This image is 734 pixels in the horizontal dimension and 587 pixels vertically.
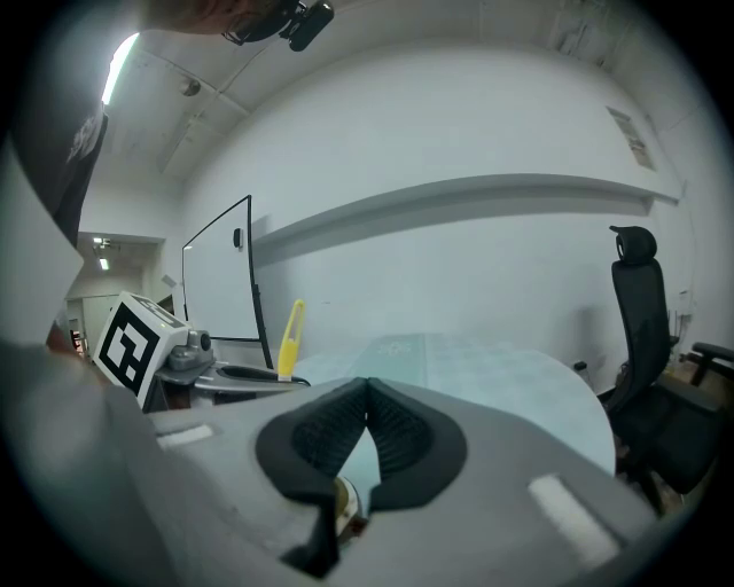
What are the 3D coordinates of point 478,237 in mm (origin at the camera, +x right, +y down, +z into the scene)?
(601, -286, 821)

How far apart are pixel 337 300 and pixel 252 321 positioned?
1.803 feet

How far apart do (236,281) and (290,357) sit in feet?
3.679

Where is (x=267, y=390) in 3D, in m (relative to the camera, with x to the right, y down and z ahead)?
(-0.088, 0.088, 0.128)

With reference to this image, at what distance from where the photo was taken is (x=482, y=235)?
814 millimetres

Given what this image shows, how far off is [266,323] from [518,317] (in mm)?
1762

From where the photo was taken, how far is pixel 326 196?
2.939ft

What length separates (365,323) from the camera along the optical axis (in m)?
1.043

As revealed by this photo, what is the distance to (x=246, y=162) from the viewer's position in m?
1.133

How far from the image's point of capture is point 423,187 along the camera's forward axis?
76.5 centimetres

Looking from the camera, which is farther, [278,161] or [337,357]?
[278,161]

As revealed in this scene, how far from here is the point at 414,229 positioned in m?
0.924

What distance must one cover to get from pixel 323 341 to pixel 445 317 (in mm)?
796

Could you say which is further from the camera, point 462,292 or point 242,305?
point 242,305

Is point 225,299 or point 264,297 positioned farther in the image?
point 264,297

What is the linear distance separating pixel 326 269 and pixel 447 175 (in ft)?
2.877

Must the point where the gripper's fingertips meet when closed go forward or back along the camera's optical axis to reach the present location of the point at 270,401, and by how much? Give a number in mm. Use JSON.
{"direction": "back", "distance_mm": 36}

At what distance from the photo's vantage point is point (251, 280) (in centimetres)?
91.7

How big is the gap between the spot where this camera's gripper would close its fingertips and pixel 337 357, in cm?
72.6

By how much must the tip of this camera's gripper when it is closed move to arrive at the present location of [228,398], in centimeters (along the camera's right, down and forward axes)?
(-11.0, 3.8, 0.1)

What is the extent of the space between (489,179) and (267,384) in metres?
1.094

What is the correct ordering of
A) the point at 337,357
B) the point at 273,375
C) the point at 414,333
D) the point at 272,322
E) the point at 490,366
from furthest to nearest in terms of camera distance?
the point at 272,322
the point at 414,333
the point at 337,357
the point at 490,366
the point at 273,375

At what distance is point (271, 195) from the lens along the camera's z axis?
40.52 inches

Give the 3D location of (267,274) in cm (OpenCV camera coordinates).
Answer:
(-80.0, -12.8, 126.8)

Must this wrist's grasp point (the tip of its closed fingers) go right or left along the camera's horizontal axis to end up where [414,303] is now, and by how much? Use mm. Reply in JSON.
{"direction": "right", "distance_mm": 270}

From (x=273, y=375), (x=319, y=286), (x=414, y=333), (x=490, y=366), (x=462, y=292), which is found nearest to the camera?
(x=273, y=375)

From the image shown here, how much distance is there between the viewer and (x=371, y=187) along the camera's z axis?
0.818m
